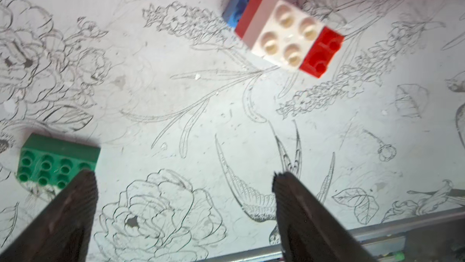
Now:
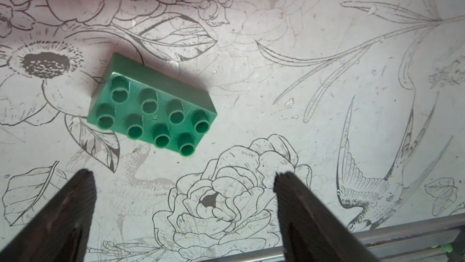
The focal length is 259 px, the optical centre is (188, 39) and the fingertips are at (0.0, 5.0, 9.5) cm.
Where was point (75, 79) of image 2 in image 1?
[14, 151]
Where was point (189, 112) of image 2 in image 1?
[77, 164]
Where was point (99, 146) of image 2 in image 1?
[40, 190]
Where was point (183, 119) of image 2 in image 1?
[70, 170]
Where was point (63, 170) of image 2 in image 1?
[23, 208]
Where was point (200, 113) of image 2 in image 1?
[84, 164]
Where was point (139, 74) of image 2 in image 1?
[42, 145]
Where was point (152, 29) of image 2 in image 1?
[49, 116]
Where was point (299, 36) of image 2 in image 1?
[150, 102]
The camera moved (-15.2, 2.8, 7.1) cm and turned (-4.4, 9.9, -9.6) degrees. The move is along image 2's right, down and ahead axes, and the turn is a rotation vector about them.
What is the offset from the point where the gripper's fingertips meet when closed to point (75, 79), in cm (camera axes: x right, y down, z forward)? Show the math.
In image 1: (14, 151)
Lens distortion: small
Corrected for the turn = (14, 151) rotated by (4.4, -9.9, 9.6) degrees = (-72, 105)
Shift in x = -72 − 75 = -147 px
Pixels from centre = -72 − 188 = -260 px
Depth = (focal length × move right − pixels from centre × move ahead) ÷ shift = (259 × (-15.2) − (-260) × 7.1) ÷ (-147) = (-3936.8 − (-1846)) ÷ (-147) = -2090.8 ÷ (-147) = 14.2 cm
Right of the camera ≈ -6.2 cm
Down from the camera ≈ 2.0 cm
Offset = (right, down, depth) − fingertips = (-6.2, 2.0, 14.2) − (0.0, 5.0, 9.5) = (-6.2, -3.0, 4.7) cm
Would the fingertips close on that exact spot? no
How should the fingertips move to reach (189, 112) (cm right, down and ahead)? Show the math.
In image 1: (77, 164)
Lens distortion: small
Corrected for the turn = (77, 164) rotated by (4.4, -9.9, 9.6) degrees = (4, 126)
Shift in x = 4 − 189 = -185 px
Pixels from centre = 4 − 188 = -184 px
Depth = (focal length × move right − pixels from centre × move ahead) ÷ shift = (259 × (-15.2) − (-184) × 7.1) ÷ (-185) = (-3936.8 − (-1306.4)) ÷ (-185) = -2630.4 ÷ (-185) = 14.2 cm
Right of the camera ≈ 0.1 cm
Down from the camera ≈ 3.7 cm
Offset = (right, down, depth) − fingertips = (0.1, 3.7, 14.2) − (0.0, 5.0, 9.5) = (0.1, -1.3, 4.7) cm
Would the fingertips close on that exact spot? no
